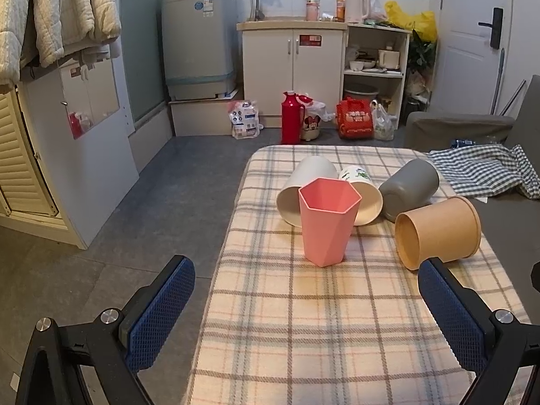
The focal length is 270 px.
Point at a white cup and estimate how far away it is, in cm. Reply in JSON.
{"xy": [373, 200], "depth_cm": 37.6}
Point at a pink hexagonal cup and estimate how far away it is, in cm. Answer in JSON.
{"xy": [327, 214], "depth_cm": 27.4}
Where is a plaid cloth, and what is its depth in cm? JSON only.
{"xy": [488, 170], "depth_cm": 83.7}
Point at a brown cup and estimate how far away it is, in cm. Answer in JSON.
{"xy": [444, 230], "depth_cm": 28.3}
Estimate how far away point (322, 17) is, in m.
1.721
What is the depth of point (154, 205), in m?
1.210
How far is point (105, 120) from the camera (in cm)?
104.5
